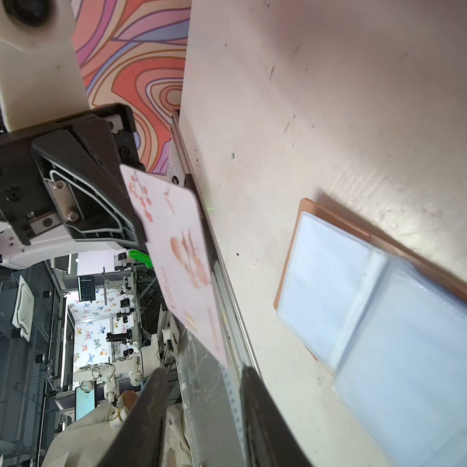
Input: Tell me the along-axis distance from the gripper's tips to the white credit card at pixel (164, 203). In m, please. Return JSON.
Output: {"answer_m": 0.038}
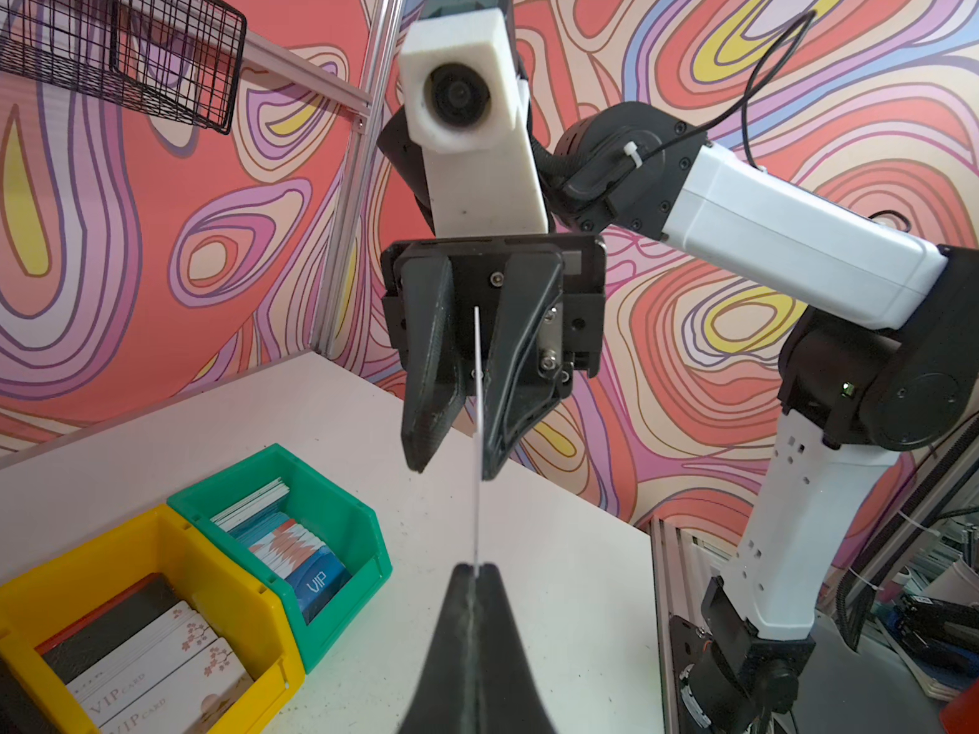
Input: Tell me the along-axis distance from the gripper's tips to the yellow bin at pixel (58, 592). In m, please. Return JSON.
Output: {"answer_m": 0.139}
